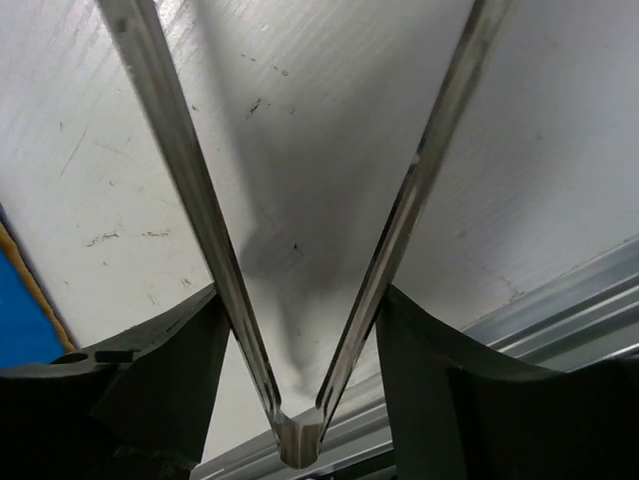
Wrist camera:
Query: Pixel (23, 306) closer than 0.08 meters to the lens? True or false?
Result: false
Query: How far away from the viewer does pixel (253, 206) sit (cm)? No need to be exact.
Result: 14 centimeters
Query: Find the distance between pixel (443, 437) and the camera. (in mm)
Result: 72 millimeters
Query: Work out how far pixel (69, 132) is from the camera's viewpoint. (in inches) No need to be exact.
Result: 5 inches
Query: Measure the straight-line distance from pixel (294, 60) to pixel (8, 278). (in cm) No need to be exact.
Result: 15 centimeters
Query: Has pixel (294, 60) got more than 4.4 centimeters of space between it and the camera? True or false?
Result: true
